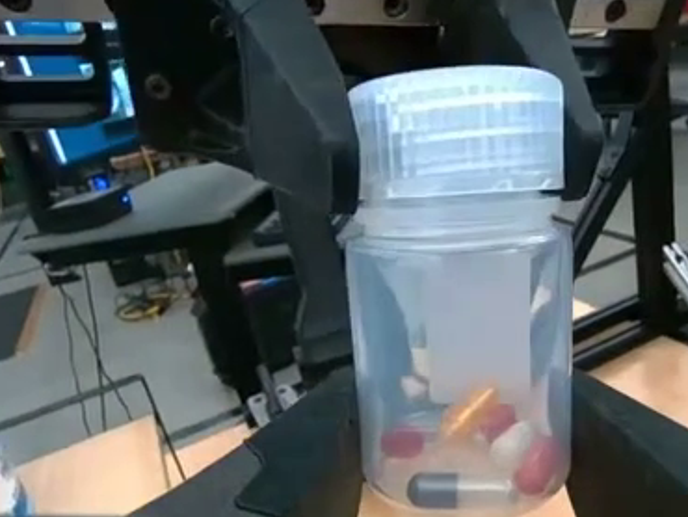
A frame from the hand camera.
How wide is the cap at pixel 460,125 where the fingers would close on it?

16 mm

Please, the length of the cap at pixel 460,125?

28 mm

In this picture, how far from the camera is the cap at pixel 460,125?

76 mm

